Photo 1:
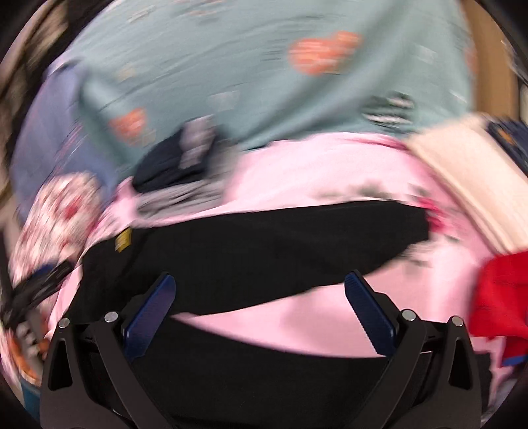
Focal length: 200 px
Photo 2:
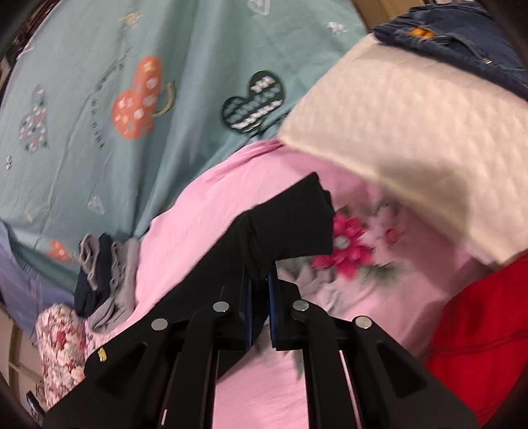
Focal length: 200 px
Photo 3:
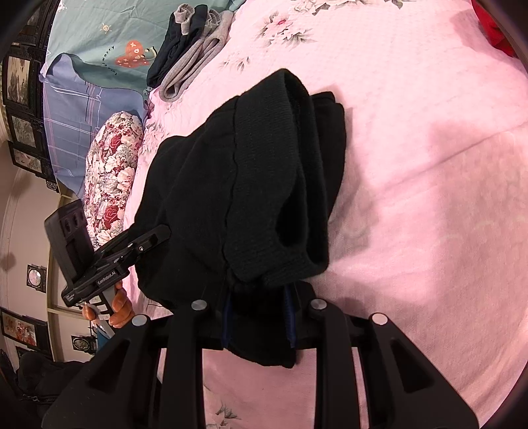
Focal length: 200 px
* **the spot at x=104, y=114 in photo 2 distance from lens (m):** 0.272
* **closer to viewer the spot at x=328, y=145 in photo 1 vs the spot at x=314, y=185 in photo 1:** spot at x=314, y=185 in photo 1
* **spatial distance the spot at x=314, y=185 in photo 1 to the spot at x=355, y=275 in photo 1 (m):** 0.282
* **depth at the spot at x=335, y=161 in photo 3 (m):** 0.119
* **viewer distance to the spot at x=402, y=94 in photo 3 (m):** 0.098
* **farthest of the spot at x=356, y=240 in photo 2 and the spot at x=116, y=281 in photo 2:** spot at x=116, y=281 in photo 2
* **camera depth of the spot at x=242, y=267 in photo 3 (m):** 0.098
